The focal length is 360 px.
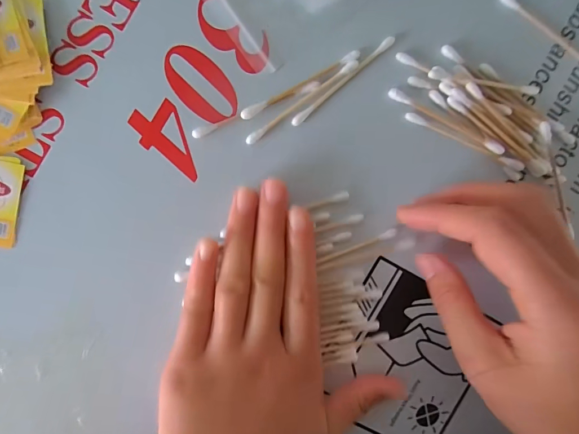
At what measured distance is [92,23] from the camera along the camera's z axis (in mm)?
182

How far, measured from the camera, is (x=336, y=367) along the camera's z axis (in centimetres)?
20.5

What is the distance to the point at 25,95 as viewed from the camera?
0.174m

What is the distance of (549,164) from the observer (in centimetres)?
20.8

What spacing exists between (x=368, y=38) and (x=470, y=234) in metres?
0.115

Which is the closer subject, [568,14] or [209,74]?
[209,74]

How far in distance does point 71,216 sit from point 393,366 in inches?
7.69

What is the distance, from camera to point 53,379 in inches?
7.46

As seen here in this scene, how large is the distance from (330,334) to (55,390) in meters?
0.149

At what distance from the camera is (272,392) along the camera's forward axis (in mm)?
170

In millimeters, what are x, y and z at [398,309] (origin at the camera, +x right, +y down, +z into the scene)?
(63, 53, 209)

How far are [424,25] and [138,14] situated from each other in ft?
0.495

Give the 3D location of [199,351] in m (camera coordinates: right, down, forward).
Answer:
(-0.043, 0.065, 0.174)

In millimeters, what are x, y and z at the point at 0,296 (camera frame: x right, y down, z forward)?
(-145, 40, 181)

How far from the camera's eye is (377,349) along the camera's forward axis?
209 millimetres

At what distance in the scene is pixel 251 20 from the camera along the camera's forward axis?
18.9 cm

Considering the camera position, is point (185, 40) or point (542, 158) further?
point (542, 158)

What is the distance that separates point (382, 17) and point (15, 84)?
187 mm

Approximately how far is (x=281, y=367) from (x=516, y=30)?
22.5 cm

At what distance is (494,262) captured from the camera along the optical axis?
0.502 feet

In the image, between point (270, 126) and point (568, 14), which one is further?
point (568, 14)
